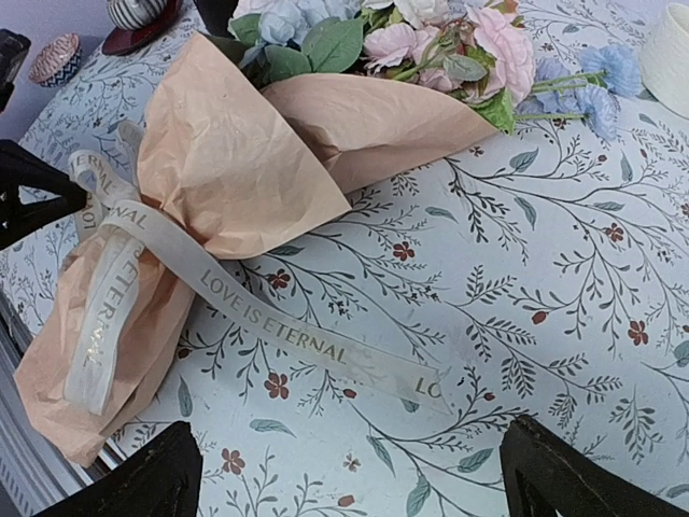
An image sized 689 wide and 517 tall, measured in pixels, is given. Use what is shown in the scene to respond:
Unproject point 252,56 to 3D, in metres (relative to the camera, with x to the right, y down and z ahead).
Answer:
(-0.067, -0.143, 0.231)

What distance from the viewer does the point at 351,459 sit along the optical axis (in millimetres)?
201

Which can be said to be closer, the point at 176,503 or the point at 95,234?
the point at 176,503

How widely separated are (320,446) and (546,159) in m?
0.265

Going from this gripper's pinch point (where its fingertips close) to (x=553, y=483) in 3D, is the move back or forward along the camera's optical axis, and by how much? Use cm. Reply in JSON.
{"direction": "back", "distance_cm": 2.6}

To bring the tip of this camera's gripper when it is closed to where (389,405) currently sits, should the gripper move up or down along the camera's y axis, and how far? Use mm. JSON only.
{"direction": "down", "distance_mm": 39}

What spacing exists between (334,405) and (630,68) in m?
0.388

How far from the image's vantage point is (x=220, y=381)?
0.233 m

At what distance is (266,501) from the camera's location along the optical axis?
0.647ft

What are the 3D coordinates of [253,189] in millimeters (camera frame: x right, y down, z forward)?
(-50, -36, 191)

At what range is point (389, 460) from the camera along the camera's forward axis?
19.8 cm

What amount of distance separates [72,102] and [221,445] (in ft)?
1.796

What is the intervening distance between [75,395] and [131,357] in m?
0.050

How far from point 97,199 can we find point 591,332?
0.345 m

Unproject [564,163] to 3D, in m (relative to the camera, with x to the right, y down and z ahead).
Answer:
(0.173, -0.074, 0.249)

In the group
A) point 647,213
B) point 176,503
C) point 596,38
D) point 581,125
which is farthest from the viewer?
point 596,38

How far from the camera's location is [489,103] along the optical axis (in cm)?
21.9

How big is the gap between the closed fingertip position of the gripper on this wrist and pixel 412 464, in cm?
13.0

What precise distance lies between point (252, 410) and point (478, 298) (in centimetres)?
16.5

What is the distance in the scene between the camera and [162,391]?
0.237 meters

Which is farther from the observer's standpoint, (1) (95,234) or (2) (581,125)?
(2) (581,125)

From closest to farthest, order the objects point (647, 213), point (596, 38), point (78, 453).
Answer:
point (78, 453), point (647, 213), point (596, 38)

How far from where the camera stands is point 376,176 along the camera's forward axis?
0.254 metres

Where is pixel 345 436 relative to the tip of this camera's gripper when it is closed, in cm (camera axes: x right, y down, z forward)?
(-0.2, 5.9, 11.4)

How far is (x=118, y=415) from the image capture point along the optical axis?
0.191 m

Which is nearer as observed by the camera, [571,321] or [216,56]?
[216,56]

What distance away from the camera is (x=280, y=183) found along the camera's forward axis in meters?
0.191
